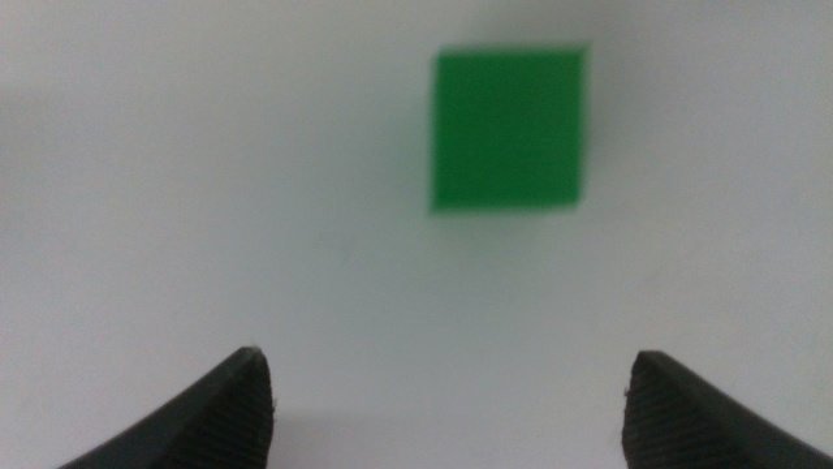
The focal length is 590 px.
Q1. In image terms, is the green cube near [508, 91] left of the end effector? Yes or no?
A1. No

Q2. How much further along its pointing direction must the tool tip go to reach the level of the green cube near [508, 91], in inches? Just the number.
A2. 3.8

